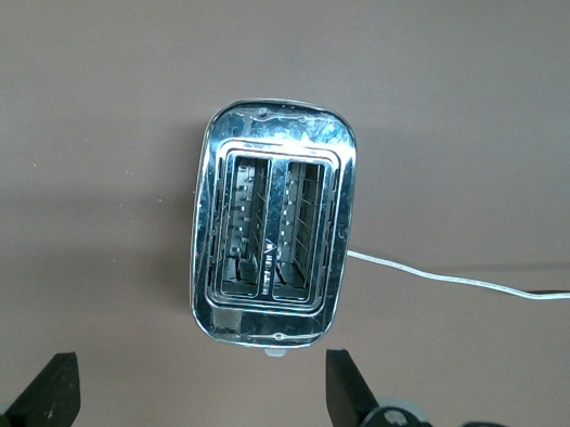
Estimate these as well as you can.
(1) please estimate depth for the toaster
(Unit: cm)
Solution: 41.5 cm
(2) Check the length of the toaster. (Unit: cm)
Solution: 24.6 cm
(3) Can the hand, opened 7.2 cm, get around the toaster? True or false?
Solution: false
